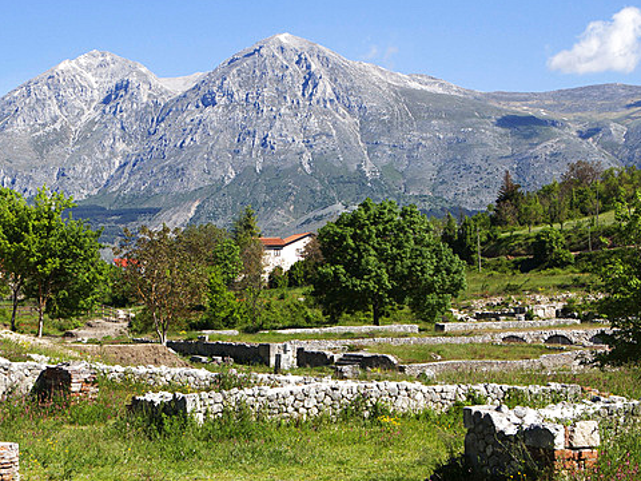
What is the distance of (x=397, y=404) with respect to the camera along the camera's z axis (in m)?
20.1

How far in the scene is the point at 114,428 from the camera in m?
17.6

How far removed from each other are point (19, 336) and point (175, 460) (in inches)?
974

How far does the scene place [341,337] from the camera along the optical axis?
47.0 meters

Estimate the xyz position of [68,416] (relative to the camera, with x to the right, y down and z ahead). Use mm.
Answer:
(-5513, 3847, 19132)

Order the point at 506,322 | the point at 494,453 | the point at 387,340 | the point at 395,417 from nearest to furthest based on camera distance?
the point at 494,453 → the point at 395,417 → the point at 387,340 → the point at 506,322

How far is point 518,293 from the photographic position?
74.8 m

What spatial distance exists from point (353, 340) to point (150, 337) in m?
10.9

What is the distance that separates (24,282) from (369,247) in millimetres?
25220

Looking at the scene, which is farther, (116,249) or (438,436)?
(116,249)

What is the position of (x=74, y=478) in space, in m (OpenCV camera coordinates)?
(-3.80, 3.68, 13.42)

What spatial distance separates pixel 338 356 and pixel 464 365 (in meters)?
4.35

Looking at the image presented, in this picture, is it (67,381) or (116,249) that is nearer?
(67,381)

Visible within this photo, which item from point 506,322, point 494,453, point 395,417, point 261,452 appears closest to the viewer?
point 494,453

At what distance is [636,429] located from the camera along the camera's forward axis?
14079mm

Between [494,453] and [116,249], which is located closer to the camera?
[494,453]

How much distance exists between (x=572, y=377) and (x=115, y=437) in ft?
43.2

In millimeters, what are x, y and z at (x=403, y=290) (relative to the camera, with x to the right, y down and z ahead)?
(5576, 3472, 62425)

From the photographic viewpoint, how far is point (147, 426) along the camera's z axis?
17.6 metres

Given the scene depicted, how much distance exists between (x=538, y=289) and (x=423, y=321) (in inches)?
722

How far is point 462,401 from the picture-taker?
20549 mm

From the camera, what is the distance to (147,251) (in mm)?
48915

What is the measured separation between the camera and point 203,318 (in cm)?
6104
